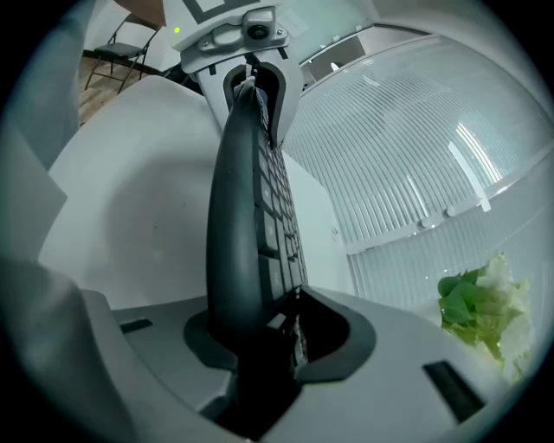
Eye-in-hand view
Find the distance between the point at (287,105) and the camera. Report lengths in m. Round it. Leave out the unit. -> 0.10
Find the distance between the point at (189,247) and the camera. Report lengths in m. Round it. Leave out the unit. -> 0.10
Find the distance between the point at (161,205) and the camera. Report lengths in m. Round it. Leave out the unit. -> 0.09
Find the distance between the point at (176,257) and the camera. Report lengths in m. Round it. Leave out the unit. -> 0.08
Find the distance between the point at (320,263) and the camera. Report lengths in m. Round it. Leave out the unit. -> 0.26
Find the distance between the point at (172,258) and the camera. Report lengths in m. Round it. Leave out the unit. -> 0.08
